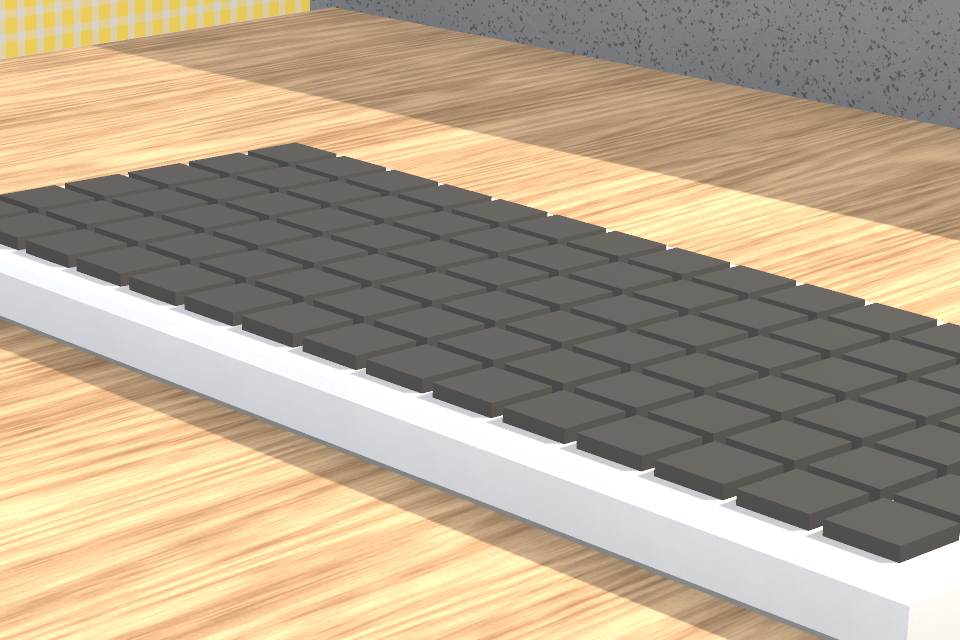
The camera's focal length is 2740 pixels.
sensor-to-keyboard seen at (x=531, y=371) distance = 52.8 centimetres
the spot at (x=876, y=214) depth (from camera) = 72.5 centimetres
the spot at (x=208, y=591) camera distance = 46.2 centimetres
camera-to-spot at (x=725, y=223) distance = 71.1 centimetres
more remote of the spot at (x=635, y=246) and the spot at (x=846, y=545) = the spot at (x=635, y=246)
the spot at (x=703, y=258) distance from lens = 61.2 centimetres
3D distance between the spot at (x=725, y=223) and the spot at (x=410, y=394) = 20.8 centimetres
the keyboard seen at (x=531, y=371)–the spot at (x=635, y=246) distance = 9.9 centimetres
